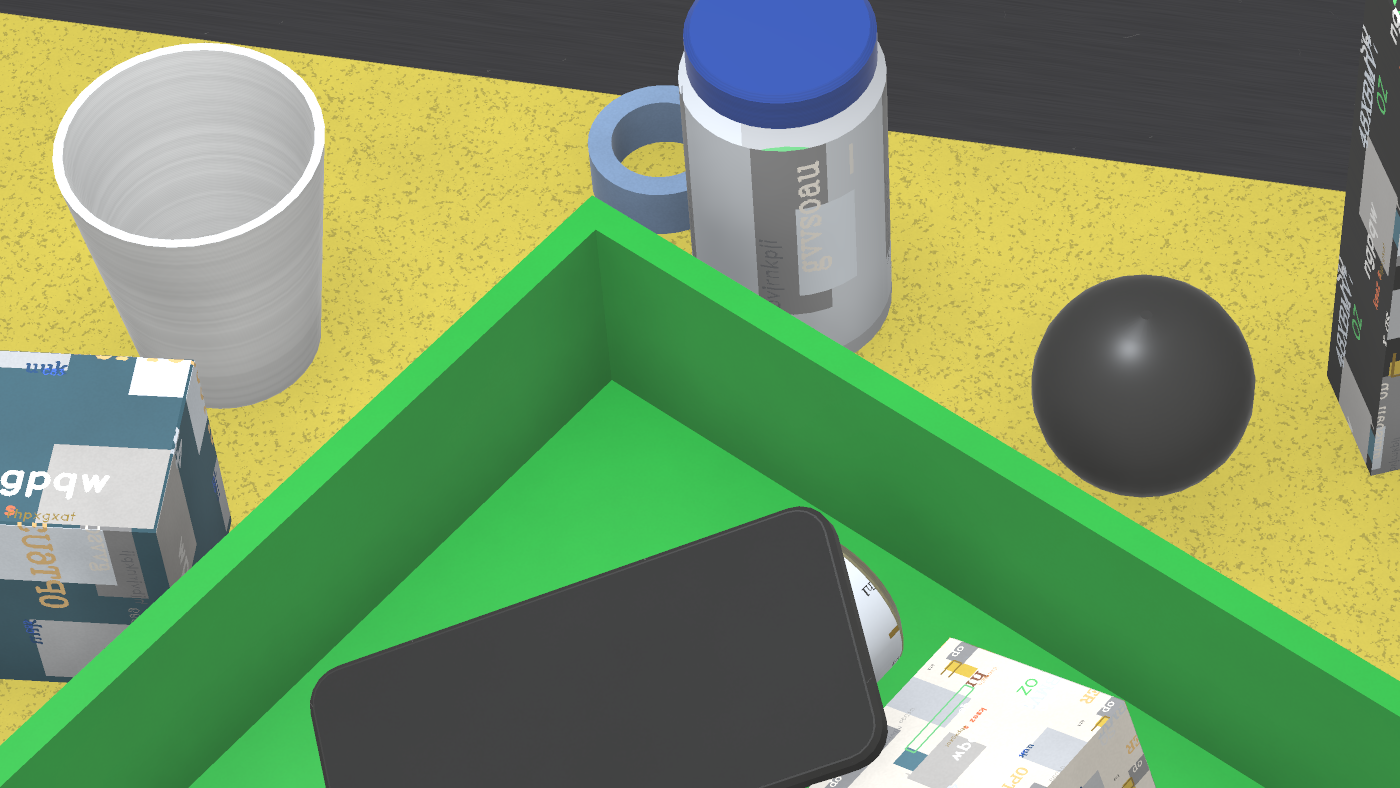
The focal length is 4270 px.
* **the ball at (1143, 385) depth (from camera):** 124 centimeters
* **the phone at (628, 679) → the spot at pixel (1129, 482) length:** 19 centimeters
* **the phone at (628, 679)/the cup at (198, 178) farther from lens:** the cup
* **viewer distance to the spot at pixel (644, 690):** 115 centimeters
* **depth at the jar at (791, 156):** 124 centimeters
